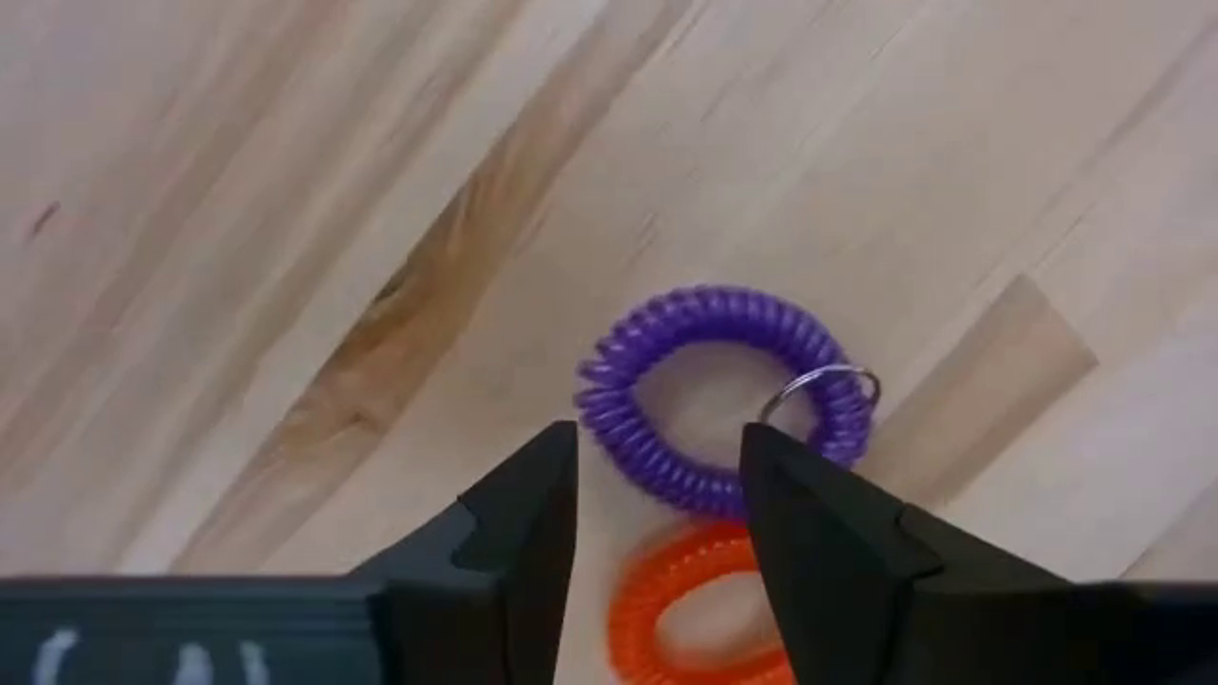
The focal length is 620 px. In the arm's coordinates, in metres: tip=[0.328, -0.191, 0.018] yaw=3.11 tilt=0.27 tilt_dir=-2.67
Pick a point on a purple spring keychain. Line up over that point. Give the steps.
Purple spring keychain: pixel (628, 381)
Where the gripper would land: (661, 445)
Error right in the image ~ -0.006 m
Error up in the image ~ 0.013 m
Image right, in the arm's axes = (cos(yaw), sin(yaw)) = (cos(3.11), sin(3.11)) = (-1.000, 0.032)
Image up, in the arm's axes = (-sin(yaw), cos(yaw)) = (-0.032, -1.000)
Move = error right * image right + error up * image up = -0.006 * (-1.000, 0.032) + 0.013 * (-0.032, -1.000) = (0.006, -0.013) m
Goal = tip + move = (0.328, -0.191) + (0.006, -0.013) = (0.334, -0.204) m
Distance to move = sqrt(0.006**2 + (-0.013)**2) = 0.014 m
Lined up to begin with (within 0.02 m)? 0.014 < 0.02, so yes
